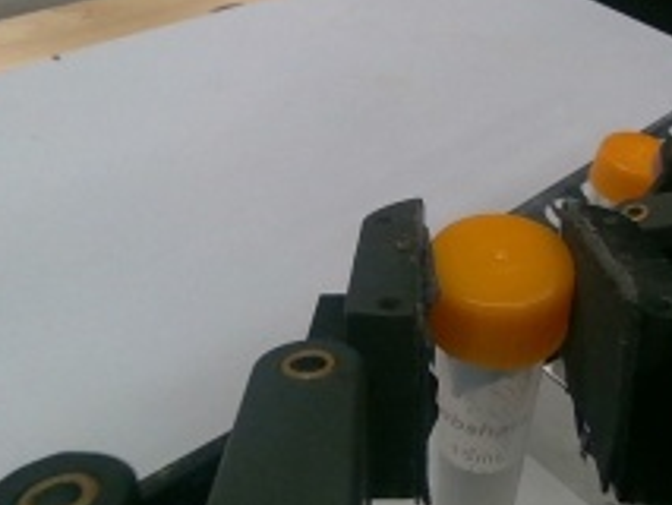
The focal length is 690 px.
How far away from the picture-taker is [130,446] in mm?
250

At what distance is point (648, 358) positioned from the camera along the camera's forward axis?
7.3 centimetres

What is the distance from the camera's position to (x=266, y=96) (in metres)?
0.418

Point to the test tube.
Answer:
(474,503)

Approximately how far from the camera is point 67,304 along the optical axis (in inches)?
11.66

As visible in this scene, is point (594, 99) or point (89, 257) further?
point (594, 99)

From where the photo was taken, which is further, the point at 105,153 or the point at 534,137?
the point at 534,137

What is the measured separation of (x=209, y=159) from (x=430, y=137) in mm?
125

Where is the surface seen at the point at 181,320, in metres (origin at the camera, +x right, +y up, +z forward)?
(-0.062, -0.028, 0.292)

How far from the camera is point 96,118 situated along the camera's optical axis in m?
0.391

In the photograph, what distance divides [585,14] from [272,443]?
564 millimetres

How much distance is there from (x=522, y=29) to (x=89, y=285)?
36.8cm

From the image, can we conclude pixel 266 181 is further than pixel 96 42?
No

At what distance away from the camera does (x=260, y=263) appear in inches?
12.53

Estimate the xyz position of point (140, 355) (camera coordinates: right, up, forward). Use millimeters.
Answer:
(-75, -40, 279)

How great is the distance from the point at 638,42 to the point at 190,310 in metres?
0.409

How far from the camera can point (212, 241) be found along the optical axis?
0.327 m

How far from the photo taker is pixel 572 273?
0.099 metres
